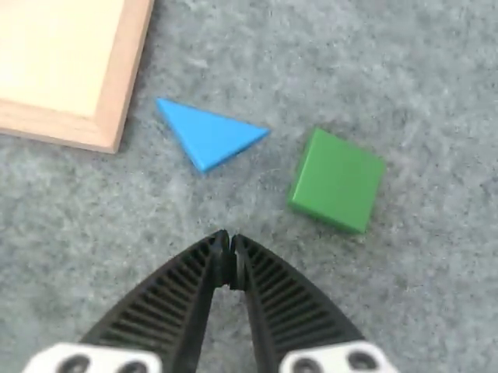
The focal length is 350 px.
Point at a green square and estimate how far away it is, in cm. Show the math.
Position in the image: (338, 179)
Endpoints: (322, 221), (351, 144)
Apparent size = √((351 - 322)² + (221 - 144)²) = 82 px
True size ≈ 3.7 cm
Distance = focal length · true size / apparent size = 350 · 3.7 / 82 = 15.8 cm
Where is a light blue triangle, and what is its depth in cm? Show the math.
Position in the image: (208, 134)
Endpoints: (197, 169), (213, 114)
Apparent size = √((213 - 197)² + (169 - 114)²) = 57 px
True size ≈ 2.4 cm
Distance = focal length · true size / apparent size = 350 · 2.4 / 57 = 14.7 cm
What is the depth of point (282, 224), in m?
0.153
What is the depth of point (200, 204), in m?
0.146
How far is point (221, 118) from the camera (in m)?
0.147
